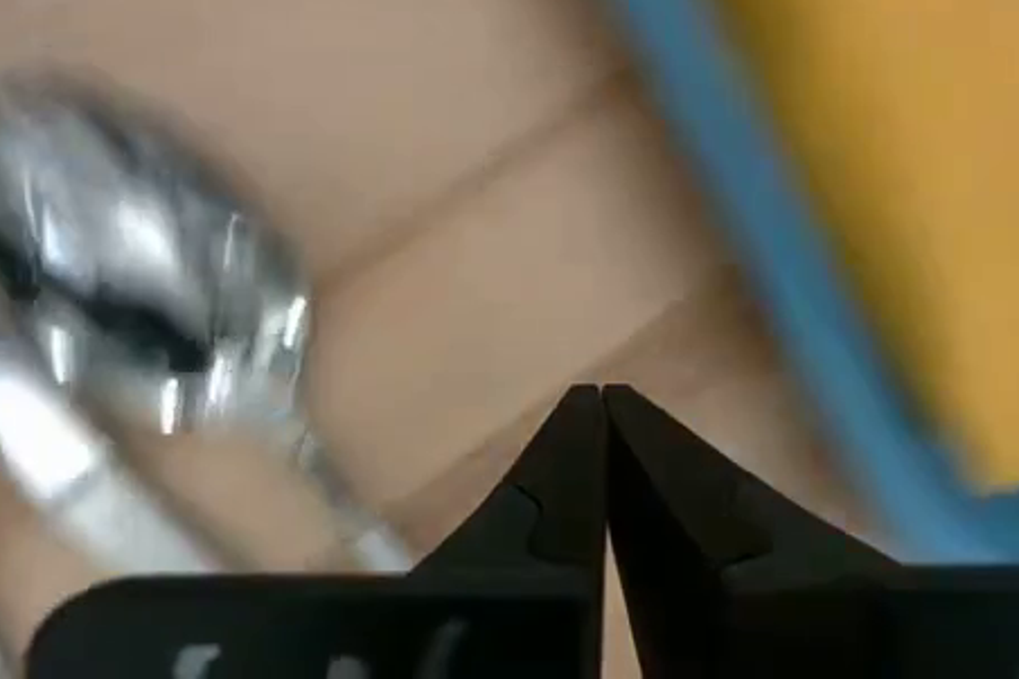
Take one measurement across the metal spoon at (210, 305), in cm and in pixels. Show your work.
True size ≈ 4.2 cm
Opposite edges: (110, 407), (278, 236)
Size in the image = sqrt((278 - 110)^2 + (407 - 236)^2) = 240 px
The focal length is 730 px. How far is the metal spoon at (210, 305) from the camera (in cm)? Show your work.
Distance from the camera = focal length * true size / size in the image = 730 * 4.2 / 240 = 12.8 cm
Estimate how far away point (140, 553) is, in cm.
13.5
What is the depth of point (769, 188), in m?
0.140
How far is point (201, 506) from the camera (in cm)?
13.8
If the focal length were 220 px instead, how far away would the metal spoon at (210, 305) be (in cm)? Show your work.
Distance from the camera = focal length * true size / size in the image = 220 * 4.2 / 240 = 3.9 cm
